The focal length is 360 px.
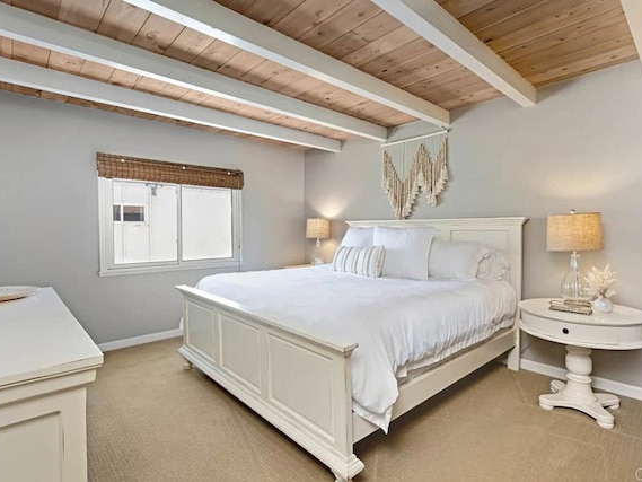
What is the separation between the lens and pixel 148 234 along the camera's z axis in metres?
4.04

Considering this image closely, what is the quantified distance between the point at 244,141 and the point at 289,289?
2.70 meters

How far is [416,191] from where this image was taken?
383 cm

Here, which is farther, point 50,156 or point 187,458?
point 50,156

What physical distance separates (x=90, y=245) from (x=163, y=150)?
48.1 inches

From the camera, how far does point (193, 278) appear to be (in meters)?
4.30

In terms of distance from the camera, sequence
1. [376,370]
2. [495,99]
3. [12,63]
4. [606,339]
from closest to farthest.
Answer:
[376,370] < [606,339] < [12,63] < [495,99]

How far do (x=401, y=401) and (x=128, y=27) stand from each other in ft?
8.46

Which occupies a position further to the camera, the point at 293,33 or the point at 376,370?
the point at 293,33

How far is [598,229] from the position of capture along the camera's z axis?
2356mm

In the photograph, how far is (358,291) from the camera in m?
2.48

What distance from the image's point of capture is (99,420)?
2.34 m

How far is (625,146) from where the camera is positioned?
252 cm

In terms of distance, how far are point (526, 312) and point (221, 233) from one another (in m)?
3.46

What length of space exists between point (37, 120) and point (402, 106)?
322 centimetres

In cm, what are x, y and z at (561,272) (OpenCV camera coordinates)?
(194, 25, 285)

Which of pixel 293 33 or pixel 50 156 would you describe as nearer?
pixel 293 33

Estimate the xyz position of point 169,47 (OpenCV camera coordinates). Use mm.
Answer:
(-958, -1227, 2334)

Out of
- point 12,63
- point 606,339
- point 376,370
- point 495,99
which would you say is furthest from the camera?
point 495,99

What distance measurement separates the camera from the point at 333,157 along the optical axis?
15.9 ft

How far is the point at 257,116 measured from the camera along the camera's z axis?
148 inches

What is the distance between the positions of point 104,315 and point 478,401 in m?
3.50

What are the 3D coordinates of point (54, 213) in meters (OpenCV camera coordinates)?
(-2.45, -0.25, 3.42)
